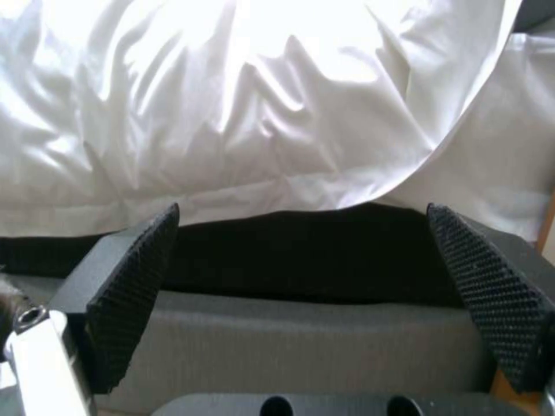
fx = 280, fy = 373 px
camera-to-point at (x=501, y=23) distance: 27.9 centimetres.
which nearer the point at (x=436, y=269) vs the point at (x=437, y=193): The point at (x=437, y=193).
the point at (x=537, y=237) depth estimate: 39.9 centimetres.
